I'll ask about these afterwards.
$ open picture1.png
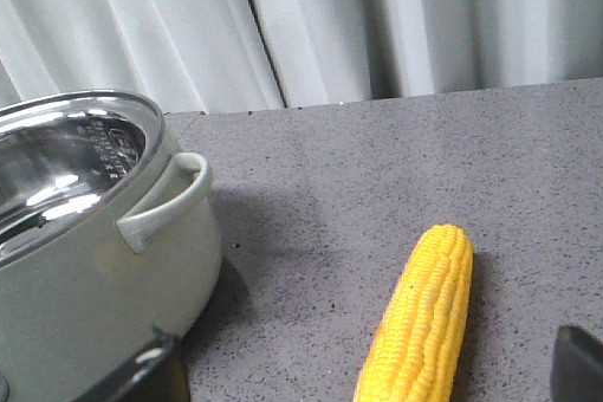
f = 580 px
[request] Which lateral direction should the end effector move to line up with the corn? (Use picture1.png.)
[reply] Right.
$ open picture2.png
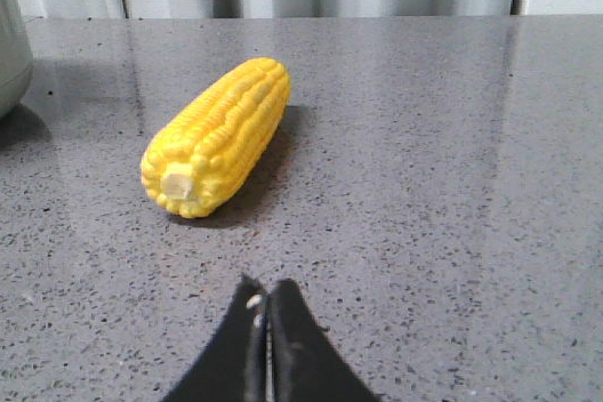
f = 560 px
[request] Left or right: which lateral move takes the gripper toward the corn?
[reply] Left.
